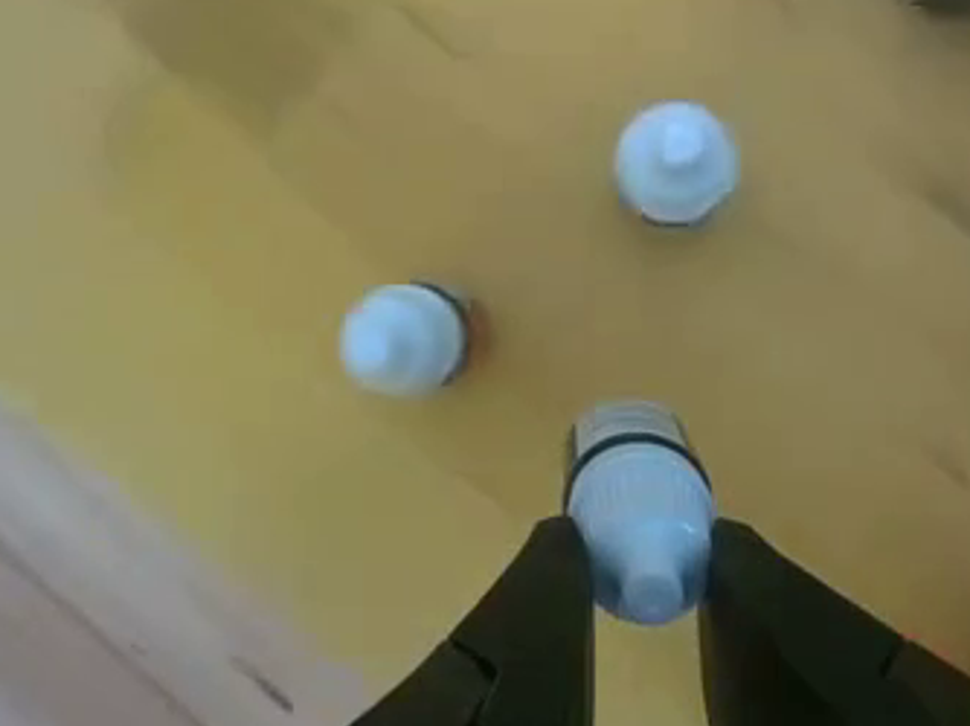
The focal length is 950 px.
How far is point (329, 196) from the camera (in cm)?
18.1
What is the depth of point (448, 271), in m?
0.181
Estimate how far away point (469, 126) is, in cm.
17.7
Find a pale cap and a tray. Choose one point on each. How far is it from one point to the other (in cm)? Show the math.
Pale cap: pixel (634, 495), depth ≈ 10.2 cm
Tray: pixel (201, 129), depth ≈ 18.2 cm
Difference in the image plane ≈ 9.9 cm
Depth difference = 18.2 - 10.2 = 8.0 cm
Total distance = √(difference in the image plane² + depth difference²) = √(9.9² + 8.0²) = 12.7 cm
